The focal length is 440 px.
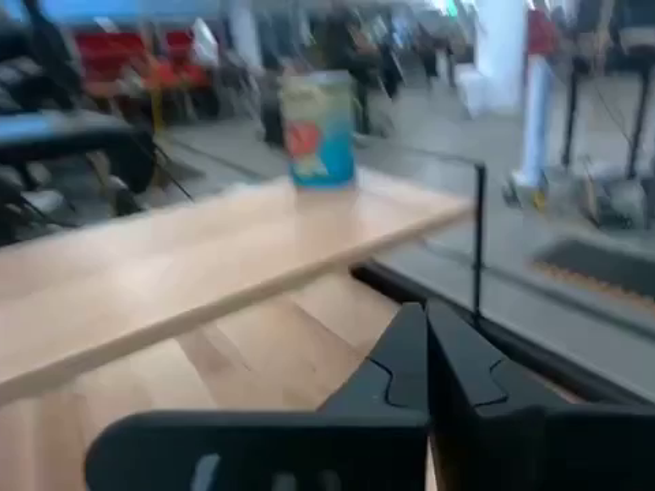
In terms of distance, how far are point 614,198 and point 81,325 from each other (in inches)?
134.21

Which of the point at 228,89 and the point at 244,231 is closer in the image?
the point at 244,231

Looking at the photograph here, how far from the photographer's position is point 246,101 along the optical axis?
4384 millimetres

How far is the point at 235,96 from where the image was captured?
170.96 inches

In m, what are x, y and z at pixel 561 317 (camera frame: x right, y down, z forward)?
(1.004, 0.307, 1.789)

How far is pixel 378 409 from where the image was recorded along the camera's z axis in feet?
0.189

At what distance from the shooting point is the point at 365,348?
0.427 m

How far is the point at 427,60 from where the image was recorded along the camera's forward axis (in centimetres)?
407.8

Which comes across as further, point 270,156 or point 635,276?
point 270,156

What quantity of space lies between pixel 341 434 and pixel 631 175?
3681 millimetres

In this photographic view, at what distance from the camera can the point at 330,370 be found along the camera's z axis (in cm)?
40.3

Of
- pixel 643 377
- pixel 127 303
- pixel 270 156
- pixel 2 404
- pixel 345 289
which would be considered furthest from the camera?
pixel 270 156

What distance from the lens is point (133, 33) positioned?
3938 mm

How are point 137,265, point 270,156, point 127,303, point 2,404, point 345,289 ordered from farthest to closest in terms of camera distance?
point 270,156 > point 345,289 > point 137,265 > point 127,303 > point 2,404

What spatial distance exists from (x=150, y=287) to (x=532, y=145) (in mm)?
3627

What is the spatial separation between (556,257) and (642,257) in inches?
17.13

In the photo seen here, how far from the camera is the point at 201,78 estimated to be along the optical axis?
4222 mm

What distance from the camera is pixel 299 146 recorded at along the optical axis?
1.383ft

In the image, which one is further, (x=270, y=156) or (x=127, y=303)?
(x=270, y=156)

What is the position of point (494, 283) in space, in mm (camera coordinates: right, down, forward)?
(838, 188, 2128)

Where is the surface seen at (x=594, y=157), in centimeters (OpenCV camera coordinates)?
(218.8, -72.3, 339.0)

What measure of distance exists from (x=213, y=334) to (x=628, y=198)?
10.759 ft

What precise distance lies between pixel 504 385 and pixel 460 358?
0.011 metres
